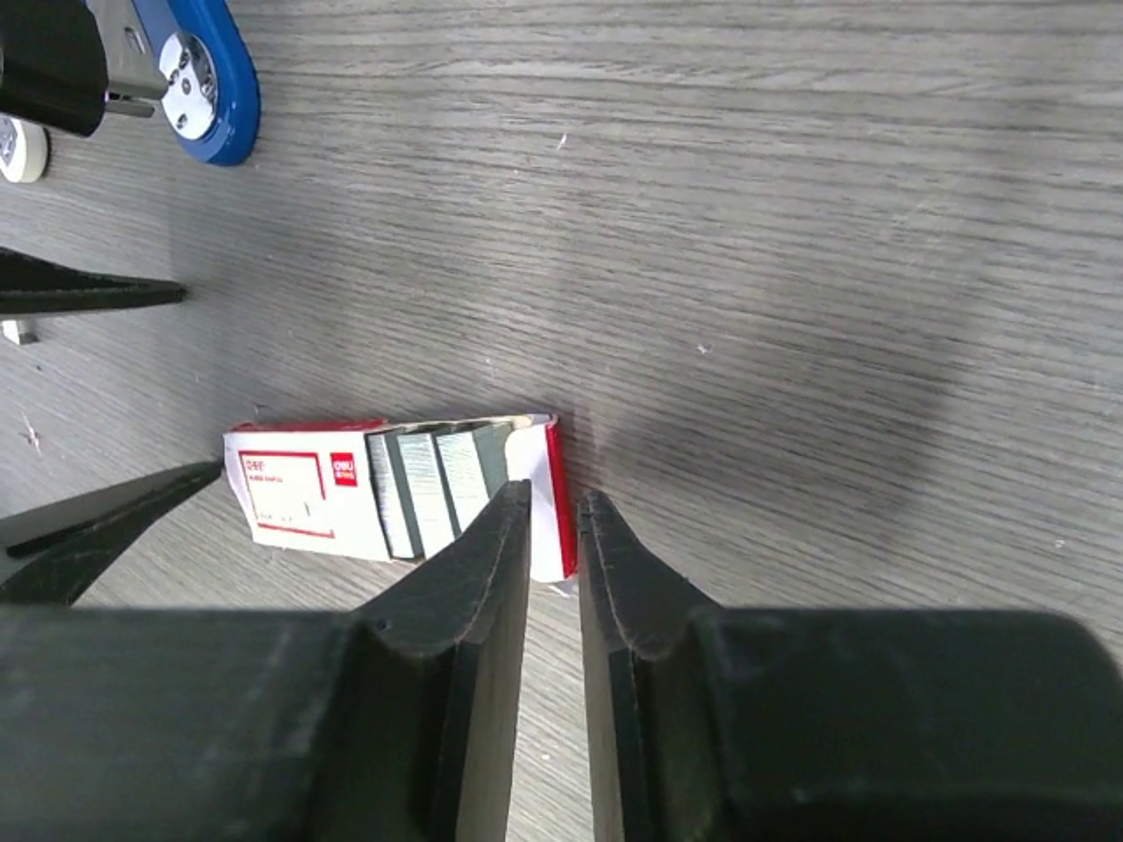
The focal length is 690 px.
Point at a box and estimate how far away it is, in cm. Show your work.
Position in the image: (376, 490)
Endpoints: (398, 424), (402, 559)
Size in pixels = √((402 - 398)² + (559 - 424)²) = 135 px
Physical size ≈ 3.9 cm
Depth = focal length · physical size / size in pixels = 690 · 3.9 / 135 = 19.9 cm
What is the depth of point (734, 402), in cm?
13.9
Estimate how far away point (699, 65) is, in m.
0.13
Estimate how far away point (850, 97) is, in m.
0.12
